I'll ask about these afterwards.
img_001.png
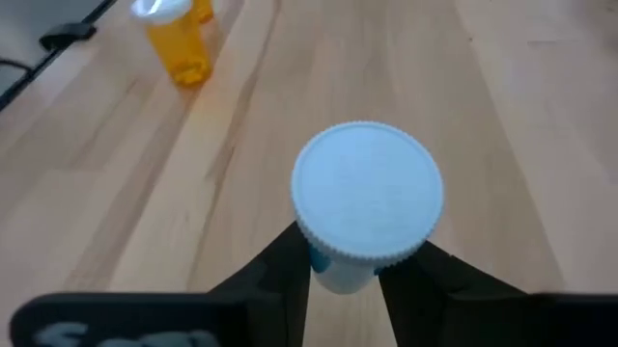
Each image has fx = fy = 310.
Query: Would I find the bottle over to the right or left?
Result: Left
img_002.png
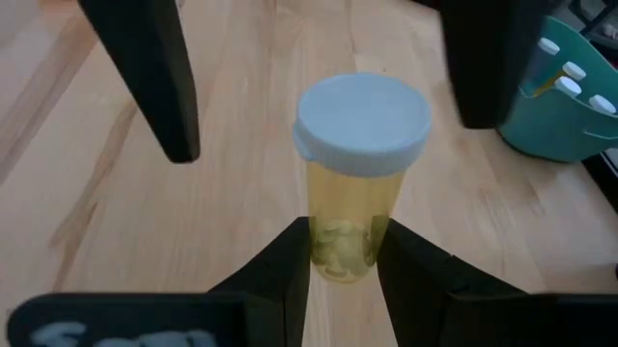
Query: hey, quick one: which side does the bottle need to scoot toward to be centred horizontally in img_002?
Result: Left
